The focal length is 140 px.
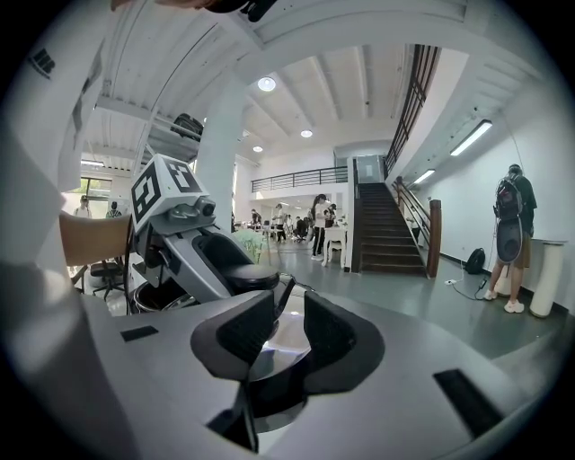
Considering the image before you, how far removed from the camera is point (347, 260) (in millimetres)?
2280

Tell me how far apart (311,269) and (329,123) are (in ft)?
23.754

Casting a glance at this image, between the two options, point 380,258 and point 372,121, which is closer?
point 380,258

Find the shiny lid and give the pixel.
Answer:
(286, 349)

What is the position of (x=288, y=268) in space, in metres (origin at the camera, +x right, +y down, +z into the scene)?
(-0.010, 0.865, 2.658)

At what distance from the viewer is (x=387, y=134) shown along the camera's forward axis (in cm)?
485.1

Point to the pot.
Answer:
(154, 299)

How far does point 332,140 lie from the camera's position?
613.3cm

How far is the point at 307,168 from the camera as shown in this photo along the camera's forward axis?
687.5 cm

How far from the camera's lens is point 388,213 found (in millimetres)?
3338

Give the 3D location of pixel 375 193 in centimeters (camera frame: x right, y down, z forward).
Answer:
(321.1, -118.1, 454.6)

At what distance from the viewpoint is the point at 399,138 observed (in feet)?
9.581

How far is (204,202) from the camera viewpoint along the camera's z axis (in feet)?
0.522

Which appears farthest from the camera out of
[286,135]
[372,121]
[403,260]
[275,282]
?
[286,135]

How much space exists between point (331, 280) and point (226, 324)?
2226 mm

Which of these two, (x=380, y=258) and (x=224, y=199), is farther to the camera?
(x=380, y=258)

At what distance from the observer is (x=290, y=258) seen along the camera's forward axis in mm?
3341

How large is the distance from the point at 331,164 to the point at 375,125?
9.886 feet

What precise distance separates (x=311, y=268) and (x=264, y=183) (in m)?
6.250
